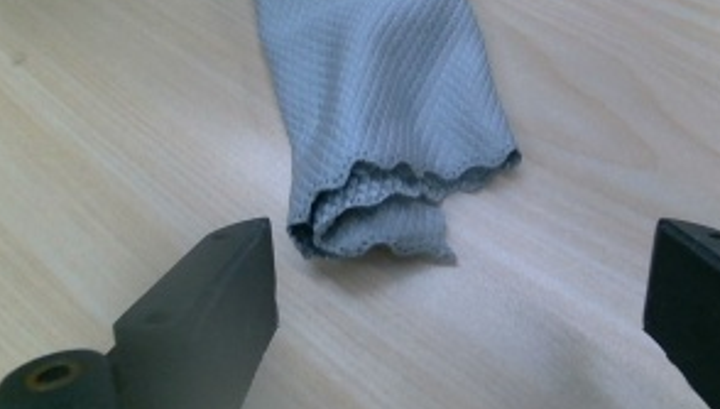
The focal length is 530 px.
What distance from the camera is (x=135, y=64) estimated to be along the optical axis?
0.648ft

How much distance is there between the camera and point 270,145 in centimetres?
17.3

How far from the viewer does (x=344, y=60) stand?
0.532 feet

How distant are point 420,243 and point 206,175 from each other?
74 millimetres

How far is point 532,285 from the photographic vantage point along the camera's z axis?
5.47 inches

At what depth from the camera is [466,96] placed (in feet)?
0.494

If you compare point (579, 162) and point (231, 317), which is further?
point (579, 162)

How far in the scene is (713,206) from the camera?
0.138 meters

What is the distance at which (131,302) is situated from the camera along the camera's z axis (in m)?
0.158

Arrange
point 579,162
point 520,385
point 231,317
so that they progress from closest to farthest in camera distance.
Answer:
point 231,317, point 520,385, point 579,162

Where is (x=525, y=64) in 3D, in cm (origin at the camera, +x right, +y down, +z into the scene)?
(5.4, -4.5, 16.9)

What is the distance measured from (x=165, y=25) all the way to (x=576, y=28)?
146 millimetres

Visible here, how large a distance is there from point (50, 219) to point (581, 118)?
0.548 ft

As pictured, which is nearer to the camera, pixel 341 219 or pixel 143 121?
pixel 341 219

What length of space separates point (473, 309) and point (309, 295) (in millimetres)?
45

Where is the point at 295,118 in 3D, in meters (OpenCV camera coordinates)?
(-0.019, -0.026, 0.167)

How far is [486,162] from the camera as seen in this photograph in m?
0.147

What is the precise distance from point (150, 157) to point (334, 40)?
2.75 inches

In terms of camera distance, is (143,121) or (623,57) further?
(143,121)

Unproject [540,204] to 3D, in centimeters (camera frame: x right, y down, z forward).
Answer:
(5.2, 0.0, 14.8)

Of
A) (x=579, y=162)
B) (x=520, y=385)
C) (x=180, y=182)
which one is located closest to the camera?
(x=520, y=385)

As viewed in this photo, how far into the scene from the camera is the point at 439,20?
0.160 metres

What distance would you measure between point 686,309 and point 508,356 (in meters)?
0.059
